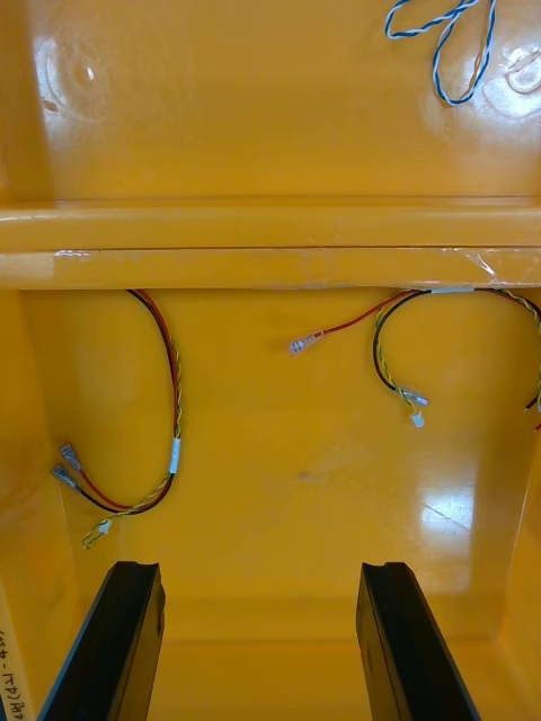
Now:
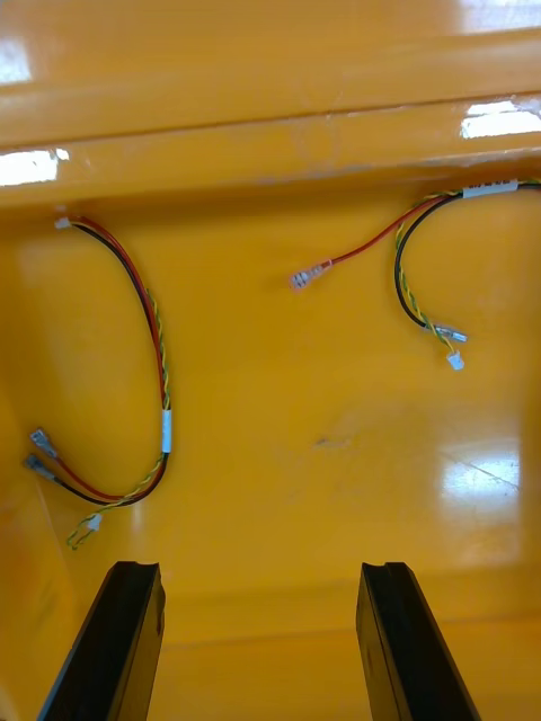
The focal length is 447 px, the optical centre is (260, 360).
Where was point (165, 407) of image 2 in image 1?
[176, 436]
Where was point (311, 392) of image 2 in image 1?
[298, 434]
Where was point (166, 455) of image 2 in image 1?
[172, 475]
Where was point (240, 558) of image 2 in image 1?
[225, 568]
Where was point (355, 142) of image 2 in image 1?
[344, 269]
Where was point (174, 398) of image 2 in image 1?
[184, 428]
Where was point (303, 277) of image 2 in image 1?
[299, 345]
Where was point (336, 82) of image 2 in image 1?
[333, 228]
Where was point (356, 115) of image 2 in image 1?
[346, 251]
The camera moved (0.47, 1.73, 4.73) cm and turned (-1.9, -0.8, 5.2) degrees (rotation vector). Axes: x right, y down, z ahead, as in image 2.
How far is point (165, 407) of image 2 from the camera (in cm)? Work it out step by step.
In image 1: (176, 436)
Lens distortion: small
With the camera's turn undone = (176, 436) rotated by (1.9, 0.8, -5.2) degrees = (189, 428)
Shift in x = 189 - 165 = 24 px
Pixels from centre = 189 - 260 = -71 px
Depth = (focal length · move right - pixels from centre · move ahead) / shift = (447 · 0.47 - (-71) · 4.73) / 24 = (210.09 - (-335.83)) / 24 = 545.92 / 24 = 22.7 cm
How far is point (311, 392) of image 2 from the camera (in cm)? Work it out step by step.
In image 1: (298, 434)
Lens distortion: small
With the camera's turn undone = (298, 434) rotated by (1.9, 0.8, -5.2) degrees = (310, 415)
Shift in y = 415 - 392 = 23 px
Pixels from centre = 415 - 360 = 55 px
Depth = (focal length · move down - pixels from centre · move ahead) / shift = (447 · 1.73 - 55 · 4.73) / 23 = (773.31 - 260.15) / 23 = 513.16 / 23 = 22.3 cm
